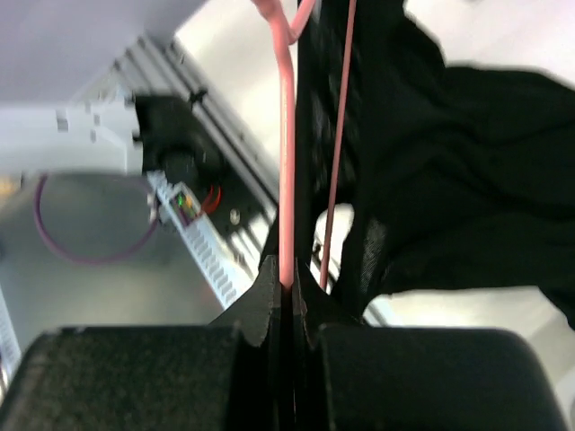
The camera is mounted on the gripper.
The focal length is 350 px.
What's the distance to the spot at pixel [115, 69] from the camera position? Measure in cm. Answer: 61.7 centimeters from the camera.
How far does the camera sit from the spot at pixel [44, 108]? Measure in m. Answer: Around 0.323 meters.
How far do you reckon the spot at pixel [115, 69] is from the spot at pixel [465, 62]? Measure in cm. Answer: Straight line: 56.3 centimeters.
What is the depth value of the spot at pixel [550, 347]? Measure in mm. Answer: The camera is 334 millimeters from the spot at pixel [550, 347].
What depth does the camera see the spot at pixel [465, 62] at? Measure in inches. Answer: The spot at pixel [465, 62] sits about 16.5 inches away.
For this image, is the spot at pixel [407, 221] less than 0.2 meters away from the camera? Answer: No
